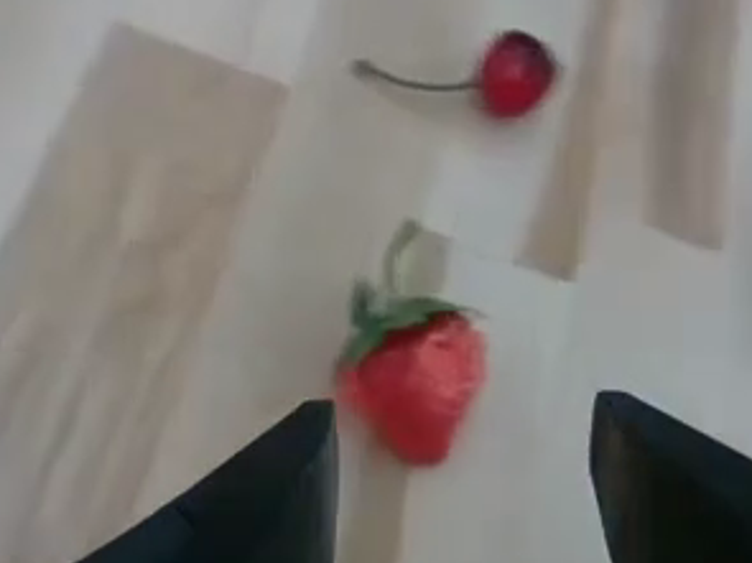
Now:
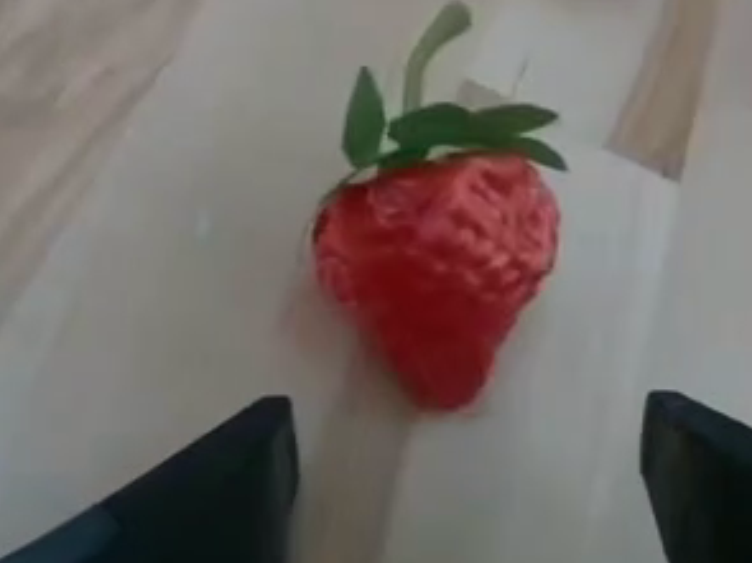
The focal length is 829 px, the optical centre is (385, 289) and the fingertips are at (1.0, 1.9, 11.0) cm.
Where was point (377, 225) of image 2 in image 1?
[376, 378]
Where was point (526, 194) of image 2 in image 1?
[462, 345]
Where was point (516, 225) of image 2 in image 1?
[458, 367]
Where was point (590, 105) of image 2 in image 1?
[505, 234]
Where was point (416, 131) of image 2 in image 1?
[394, 310]
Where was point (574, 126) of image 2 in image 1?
[494, 250]
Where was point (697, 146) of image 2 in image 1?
[584, 252]
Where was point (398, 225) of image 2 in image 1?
[389, 379]
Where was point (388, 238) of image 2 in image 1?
[384, 385]
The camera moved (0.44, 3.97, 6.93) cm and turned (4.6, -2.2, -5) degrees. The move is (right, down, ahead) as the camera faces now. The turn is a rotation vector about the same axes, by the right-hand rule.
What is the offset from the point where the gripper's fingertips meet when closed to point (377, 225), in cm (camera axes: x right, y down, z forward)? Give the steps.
In image 1: (376, 378)
Lens distortion: small
Corrected for the turn = (376, 378) rotated by (-4.6, 2.2, 5) degrees = (397, 446)
Shift in y = 446 - 225 = 221 px
Pixels from centre = 446 - 289 = 157 px
Depth = (focal length * move down - pixels from centre * move ahead) / shift = (829 * 3.97 - 157 * 6.93) / 221 = (3291.13 - 1088.01) / 221 = 2203.12 / 221 = 10.0 cm
Right of the camera = (x - centre x) * depth / focal length = (377 - 385) * 10.0 / 829 = -0.1 cm
Down from the camera = (y - centre y) * depth / focal length = (225 - 289) * 10.0 / 829 = -0.8 cm
Offset = (right, down, depth) - fingertips = (-0.1, -0.8, 10.0) - (1.0, 1.9, 11.0) = (-1.1, -2.7, -1.0) cm
Would the fingertips close on that exact spot? no
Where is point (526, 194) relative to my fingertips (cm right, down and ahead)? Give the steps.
In image 1: (462, 345)
Lens distortion: small
Corrected for the turn = (462, 345) rotated by (-4.6, 2.2, 5) degrees = (487, 421)
Shift in y = 421 - 194 = 227 px
Pixels from centre = 421 - 289 = 132 px
Depth = (focal length * move down - pixels from centre * move ahead) / shift = (829 * 3.97 - 132 * 6.93) / 227 = (3291.13 - 914.76) / 227 = 2376.37 / 227 = 10.5 cm
Right of the camera = (x - centre x) * depth / focal length = (526 - 385) * 10.5 / 829 = 1.8 cm
Down from the camera = (y - centre y) * depth / focal length = (194 - 289) * 10.5 / 829 = -1.2 cm
Offset = (right, down, depth) - fingertips = (1.8, -1.2, 10.5) - (1.0, 1.9, 11.0) = (0.8, -3.1, -0.5) cm
Would the fingertips close on that exact spot? no
